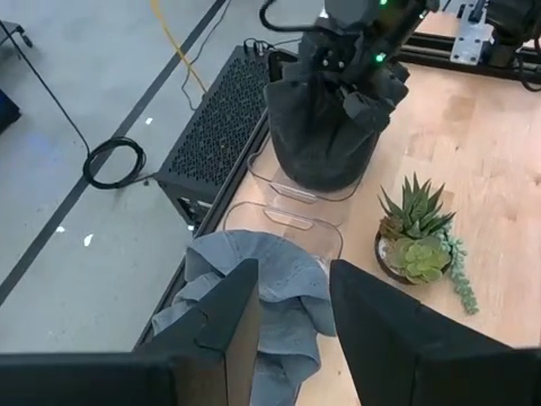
fingertips to the cloth located at [295, 305], full move in tool frame pls
1) left 0.03 metres, down 0.18 metres and forward 0.24 metres
2) right 0.03 metres, up 0.18 metres and forward 0.24 metres
3) left 0.03 metres, up 0.18 metres and forward 0.24 metres
4) right 0.03 metres, down 0.18 metres and forward 0.24 metres
4) right 0.03 metres, down 0.18 metres and forward 0.24 metres

Looking at this photo, what's the depth of the small potted succulent?
1) 0.22 metres
2) 0.48 metres
2) 0.48 metres

With respect to the gripper, is the small potted succulent located on the left or on the right?
1) left
2) right
2) right

